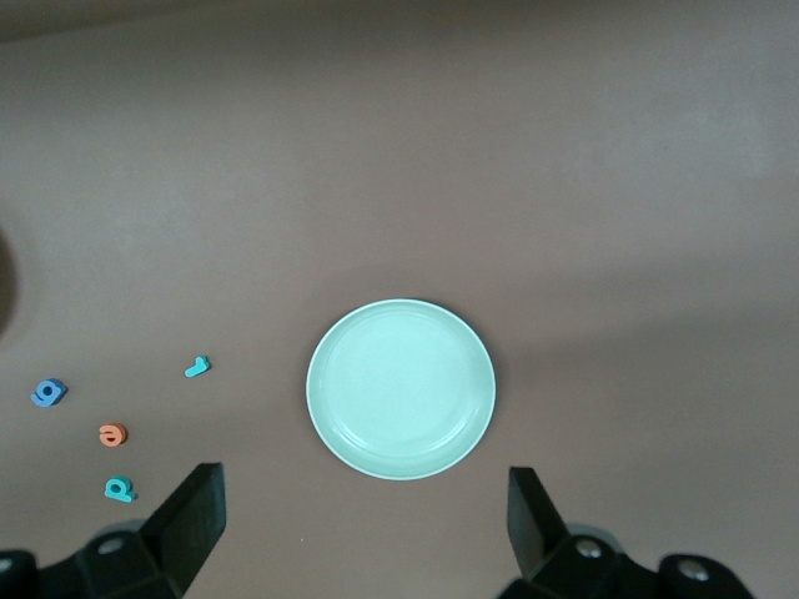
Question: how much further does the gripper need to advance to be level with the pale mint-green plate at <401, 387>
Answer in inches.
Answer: Roughly 14.0 inches.

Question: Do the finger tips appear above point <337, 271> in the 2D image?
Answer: No.

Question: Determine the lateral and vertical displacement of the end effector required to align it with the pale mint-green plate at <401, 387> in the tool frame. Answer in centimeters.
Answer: You'd move 1.3 centimeters to the right and 7.6 centimeters down.

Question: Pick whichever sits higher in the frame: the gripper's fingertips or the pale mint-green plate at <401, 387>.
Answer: The pale mint-green plate at <401, 387> is higher in the frame.

